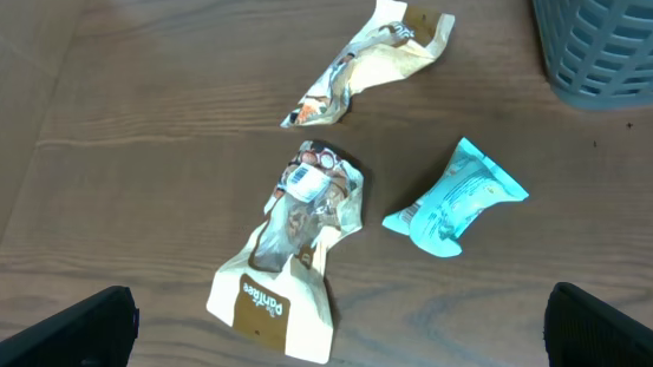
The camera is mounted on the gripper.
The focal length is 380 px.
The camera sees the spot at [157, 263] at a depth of 46.9cm.
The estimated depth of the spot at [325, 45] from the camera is 51.6cm.
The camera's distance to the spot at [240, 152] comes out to 49.3cm.
